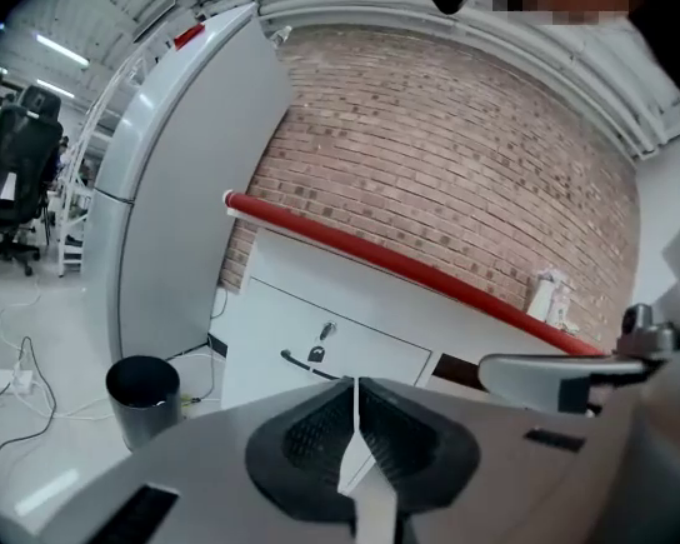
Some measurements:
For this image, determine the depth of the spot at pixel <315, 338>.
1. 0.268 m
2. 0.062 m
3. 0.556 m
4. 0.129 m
1.
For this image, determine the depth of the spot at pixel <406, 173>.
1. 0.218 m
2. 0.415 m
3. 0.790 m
3.
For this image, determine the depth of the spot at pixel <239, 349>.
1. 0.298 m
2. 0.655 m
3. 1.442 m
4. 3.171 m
1.
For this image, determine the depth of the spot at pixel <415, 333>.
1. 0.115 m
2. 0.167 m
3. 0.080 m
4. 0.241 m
4.
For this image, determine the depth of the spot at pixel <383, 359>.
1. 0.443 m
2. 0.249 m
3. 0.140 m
2.
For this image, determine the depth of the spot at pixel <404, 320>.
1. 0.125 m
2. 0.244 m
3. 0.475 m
2.
